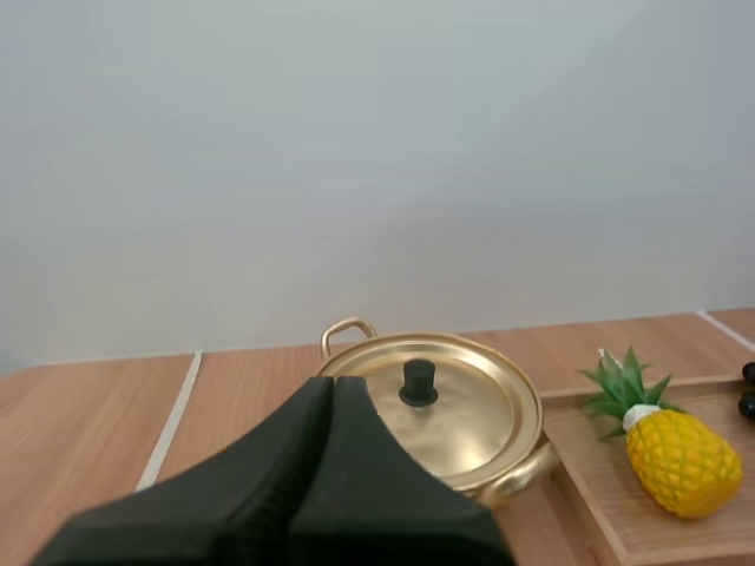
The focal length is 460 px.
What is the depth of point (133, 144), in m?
0.423
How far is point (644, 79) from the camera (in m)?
0.448
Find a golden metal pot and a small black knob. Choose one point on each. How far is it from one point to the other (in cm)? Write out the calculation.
Golden metal pot: pixel (473, 433), depth ≈ 30.1 cm
Small black knob: pixel (418, 392), depth ≈ 32.0 cm
Difference in the image plane ≈ 4.2 cm
Depth difference = 32.0 − 30.1 = 1.9 cm
Straight-line distance = √(difference in the image plane² + depth difference²) = √(4.2² + 1.9²) = 4.6 cm
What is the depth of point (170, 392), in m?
0.466
